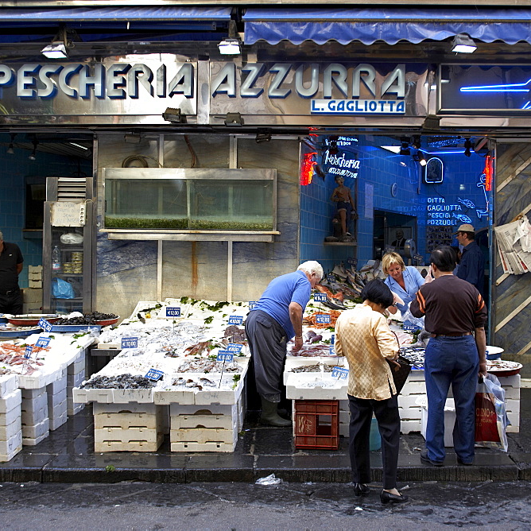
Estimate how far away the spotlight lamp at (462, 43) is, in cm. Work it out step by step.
Endpoints: (451, 46), (476, 46)
Physical size ≈ 32.2 cm
Apparent size = 476 - 451 = 25 px
Focal length ≈ 620 px
Distance = focal length · physical size / apparent size = 620 · 32.2 / 25 = 798.6 cm
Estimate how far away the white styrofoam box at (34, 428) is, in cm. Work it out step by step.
Endpoints: (22, 431), (49, 425)
Physical size ≈ 28.9 cm
Apparent size = √((49 - 22)² + (431 - 425)²) = 28 px
Distance = focal length · physical size / apparent size = 620 · 28.9 / 28 = 639.9 cm
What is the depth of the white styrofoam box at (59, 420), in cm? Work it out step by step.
Endpoints: (65, 407), (49, 430)
Physical size ≈ 31.9 cm
Apparent size = √((65 - 49)² + (430 - 407)²) = 28 px
Distance = focal length · physical size / apparent size = 620 · 31.9 / 28 = 706.4 cm
